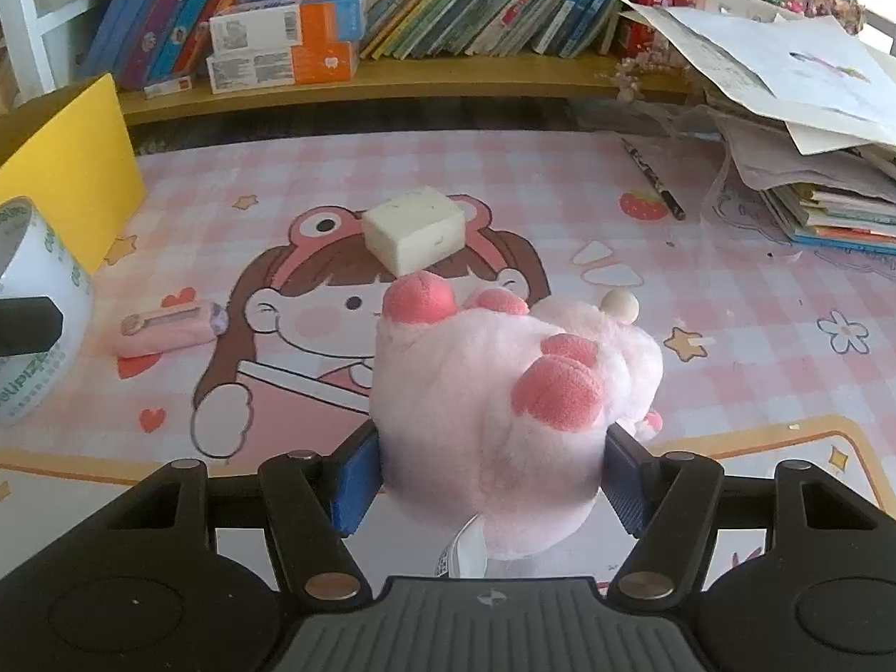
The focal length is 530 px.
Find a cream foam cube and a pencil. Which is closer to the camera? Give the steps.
Cream foam cube: at (413, 233), depth ≈ 30.1 cm
Pencil: at (652, 180), depth ≈ 40.8 cm
Depths: 30.1 < 40.8
Closer: cream foam cube
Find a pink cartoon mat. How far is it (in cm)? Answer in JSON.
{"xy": [720, 287], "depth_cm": 32.0}
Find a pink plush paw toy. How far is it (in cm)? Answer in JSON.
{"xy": [506, 394], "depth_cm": 11.6}
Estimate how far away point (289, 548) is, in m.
0.062
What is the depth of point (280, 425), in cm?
23.8
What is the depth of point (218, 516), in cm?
7.8
